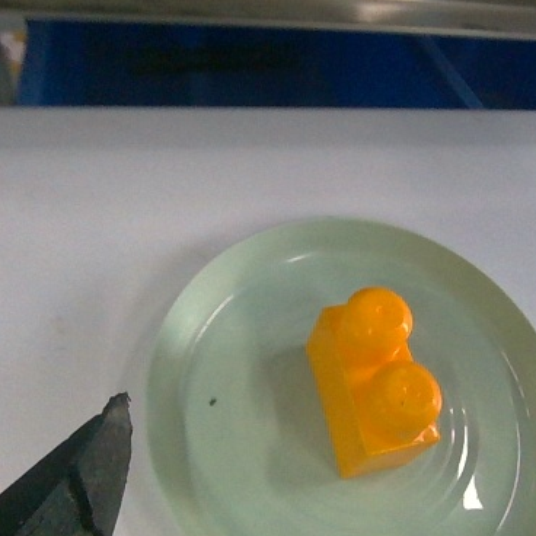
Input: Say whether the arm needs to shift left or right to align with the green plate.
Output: left
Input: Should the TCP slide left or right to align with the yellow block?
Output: right
